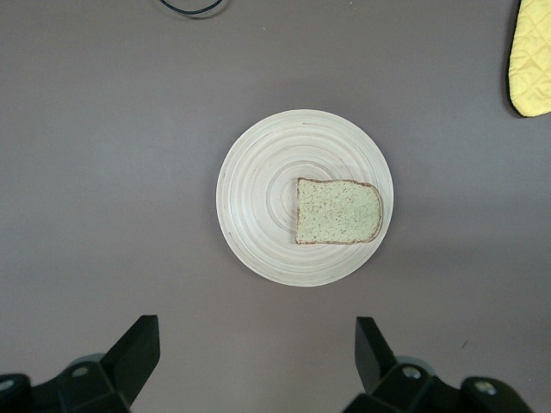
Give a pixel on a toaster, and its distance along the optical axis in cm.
There isn't a toaster in this view.
